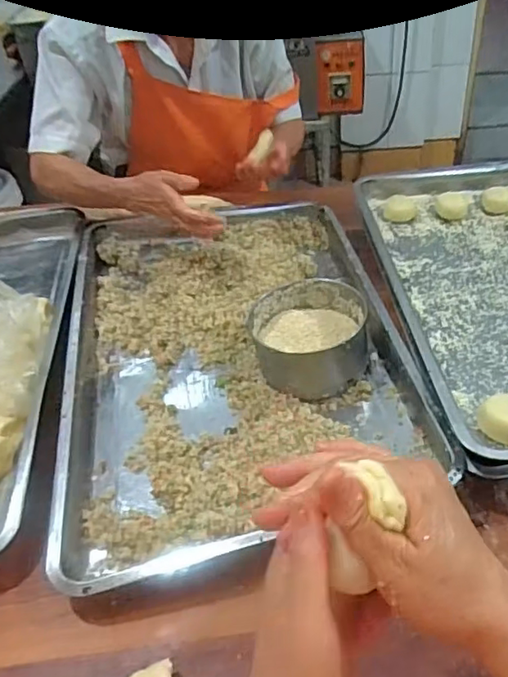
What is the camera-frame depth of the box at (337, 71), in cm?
177.1
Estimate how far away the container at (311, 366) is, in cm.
70.2
